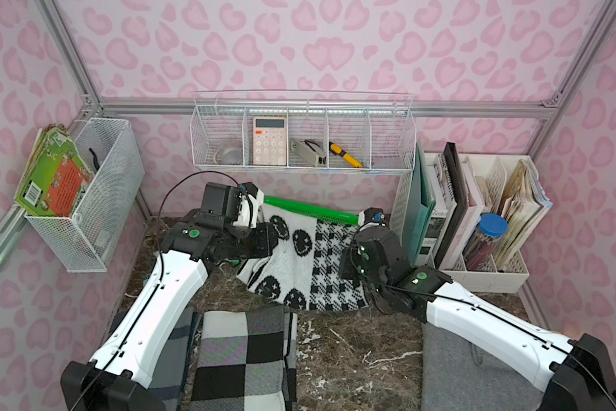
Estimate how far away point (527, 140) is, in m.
1.06
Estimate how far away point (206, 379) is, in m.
0.88
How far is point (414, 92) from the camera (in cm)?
96.1
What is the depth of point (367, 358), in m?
0.92
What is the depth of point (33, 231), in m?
0.71
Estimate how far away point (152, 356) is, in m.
0.46
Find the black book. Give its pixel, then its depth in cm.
(451, 154), 93.5 cm
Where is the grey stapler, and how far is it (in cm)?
(316, 156), 90.9 cm
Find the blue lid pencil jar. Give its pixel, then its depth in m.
(479, 254), 0.981 m
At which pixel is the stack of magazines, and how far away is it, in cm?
(525, 201), 88.8 cm
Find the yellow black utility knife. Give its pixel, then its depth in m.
(350, 160), 0.995 m
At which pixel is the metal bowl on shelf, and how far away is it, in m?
(227, 156), 0.963 m
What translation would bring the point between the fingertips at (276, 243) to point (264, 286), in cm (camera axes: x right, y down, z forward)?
-2.4, 9.1, -1.9
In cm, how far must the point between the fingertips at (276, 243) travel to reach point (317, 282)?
13.4
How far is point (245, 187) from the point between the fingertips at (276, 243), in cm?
14.4
